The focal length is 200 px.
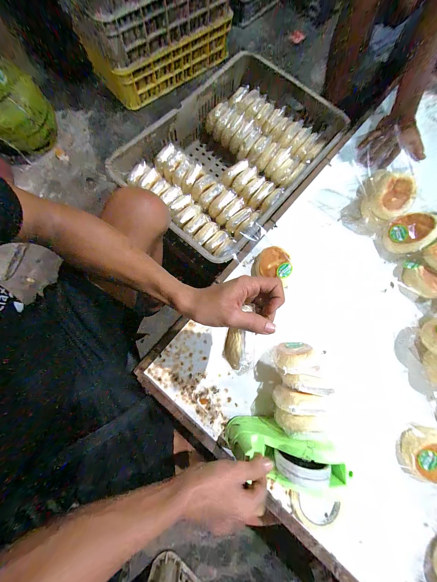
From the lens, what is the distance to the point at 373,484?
15.78 inches

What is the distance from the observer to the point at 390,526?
381 mm

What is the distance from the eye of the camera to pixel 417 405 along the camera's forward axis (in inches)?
16.74

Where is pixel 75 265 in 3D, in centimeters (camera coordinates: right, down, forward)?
(-18.9, -3.4, 25.9)

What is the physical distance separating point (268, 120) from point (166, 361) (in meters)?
0.81

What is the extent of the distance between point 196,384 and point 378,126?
2.780ft

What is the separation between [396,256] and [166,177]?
65.7 centimetres

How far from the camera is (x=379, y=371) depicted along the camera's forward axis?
0.45 metres

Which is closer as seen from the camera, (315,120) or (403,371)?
(403,371)

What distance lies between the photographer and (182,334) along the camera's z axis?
449 mm

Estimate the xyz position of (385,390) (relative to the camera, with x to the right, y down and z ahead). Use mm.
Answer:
(377, 224, 441)

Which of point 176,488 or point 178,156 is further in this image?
point 178,156

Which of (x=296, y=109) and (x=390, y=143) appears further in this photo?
(x=296, y=109)

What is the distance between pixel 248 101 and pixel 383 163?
17.69 inches

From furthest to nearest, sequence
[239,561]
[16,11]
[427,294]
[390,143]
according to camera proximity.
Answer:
[239,561]
[390,143]
[427,294]
[16,11]

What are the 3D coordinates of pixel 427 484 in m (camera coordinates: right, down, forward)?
(0.417, 0.386, 0.389)

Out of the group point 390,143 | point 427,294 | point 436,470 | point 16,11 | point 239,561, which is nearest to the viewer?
point 16,11

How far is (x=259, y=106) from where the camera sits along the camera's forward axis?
0.64 m

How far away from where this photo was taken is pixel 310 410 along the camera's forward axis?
33.7 centimetres

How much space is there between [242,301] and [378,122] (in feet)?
2.37

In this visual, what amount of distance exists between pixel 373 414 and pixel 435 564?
0.23 meters

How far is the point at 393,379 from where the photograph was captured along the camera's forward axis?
44.1 cm

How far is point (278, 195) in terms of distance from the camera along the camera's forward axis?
1.805ft
